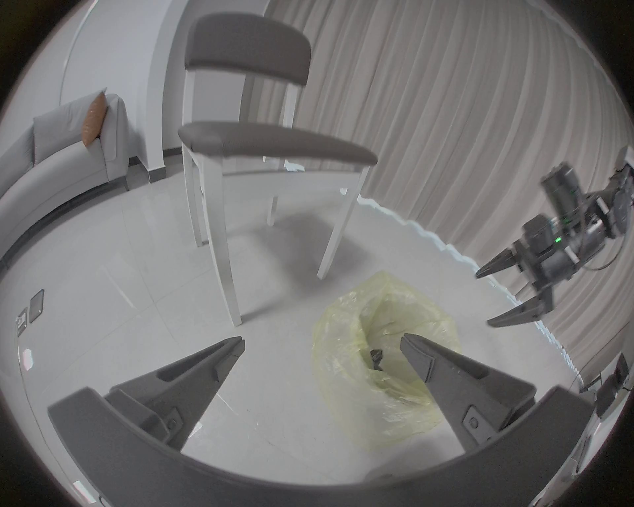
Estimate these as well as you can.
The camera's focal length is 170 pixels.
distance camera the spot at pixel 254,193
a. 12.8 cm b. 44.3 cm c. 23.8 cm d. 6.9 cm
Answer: c
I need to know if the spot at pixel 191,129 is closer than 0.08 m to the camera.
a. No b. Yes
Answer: a
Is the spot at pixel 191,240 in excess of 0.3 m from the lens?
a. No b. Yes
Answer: b
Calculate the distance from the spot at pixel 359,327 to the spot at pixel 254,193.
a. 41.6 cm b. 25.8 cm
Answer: b
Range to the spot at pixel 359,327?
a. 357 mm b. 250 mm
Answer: b
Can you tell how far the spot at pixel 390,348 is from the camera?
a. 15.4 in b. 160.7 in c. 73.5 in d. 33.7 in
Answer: a
